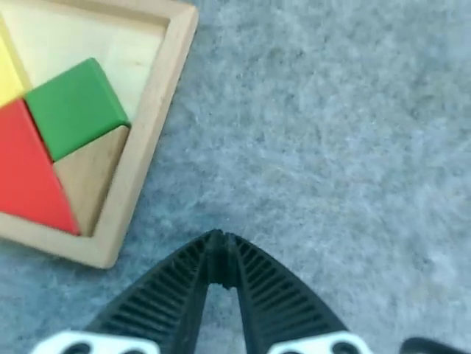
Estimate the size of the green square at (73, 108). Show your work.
True span ≈ 3.5 cm
Endpoints: (37, 126), (112, 90)
Span in pixels = √((112 − 37)² + (126 − 90)²) = 83 px
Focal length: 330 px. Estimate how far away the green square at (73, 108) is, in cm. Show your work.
Distance from the camera = focal length × true span ÷ span in pixels = 330 × 3.5 ÷ 83 = 13.9 cm
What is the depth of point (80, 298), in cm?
13.9
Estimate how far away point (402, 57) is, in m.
0.148
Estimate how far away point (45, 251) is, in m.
0.136
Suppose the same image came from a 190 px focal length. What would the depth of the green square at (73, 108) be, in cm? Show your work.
Distance from the camera = focal length × true span ÷ span in pixels = 190 × 3.5 ÷ 83 = 8.0 cm
